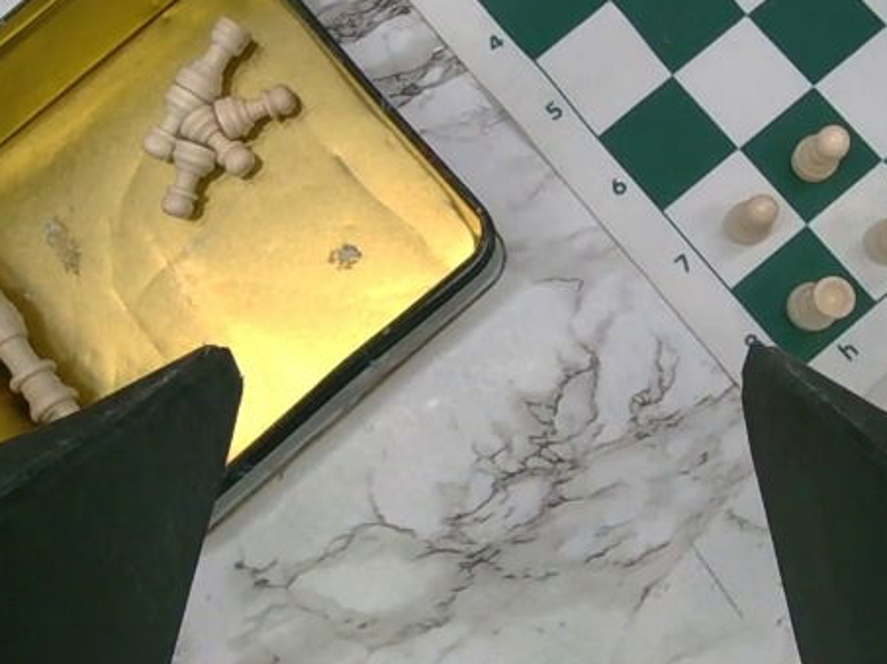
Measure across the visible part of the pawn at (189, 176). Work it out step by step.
Physical size ≈ 2.7 cm
Opposite edges: (180, 216), (198, 143)
Size in pixels = √((198 − 180)² + (216 − 143)²) = 75 px
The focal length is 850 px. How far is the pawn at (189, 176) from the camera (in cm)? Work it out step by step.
Distance from the camera = focal length × physical size / size in pixels = 850 × 2.7 / 75 = 30.6 cm
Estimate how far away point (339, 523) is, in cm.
30.0
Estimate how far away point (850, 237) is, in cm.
30.4
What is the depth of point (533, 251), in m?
0.312
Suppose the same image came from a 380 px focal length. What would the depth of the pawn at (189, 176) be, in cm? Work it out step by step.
Distance from the camera = focal length × physical size / size in pixels = 380 × 2.7 / 75 = 13.7 cm
